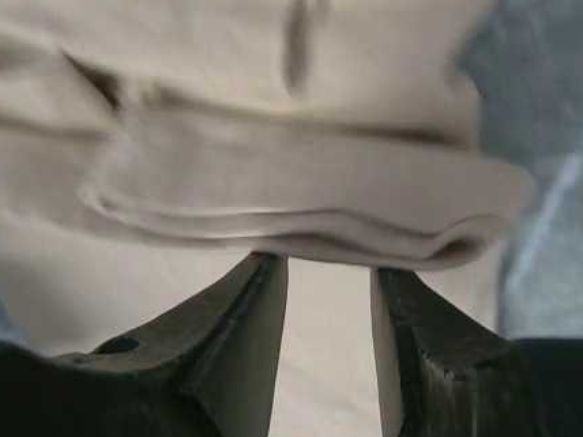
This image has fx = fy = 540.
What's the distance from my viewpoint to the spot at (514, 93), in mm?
around 142 mm

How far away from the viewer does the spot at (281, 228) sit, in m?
around 0.154 m

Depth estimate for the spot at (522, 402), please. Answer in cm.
around 3.4 cm

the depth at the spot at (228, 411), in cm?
around 8.7 cm

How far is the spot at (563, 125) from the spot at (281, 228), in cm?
around 8.5 cm

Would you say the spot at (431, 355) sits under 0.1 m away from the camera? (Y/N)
Y

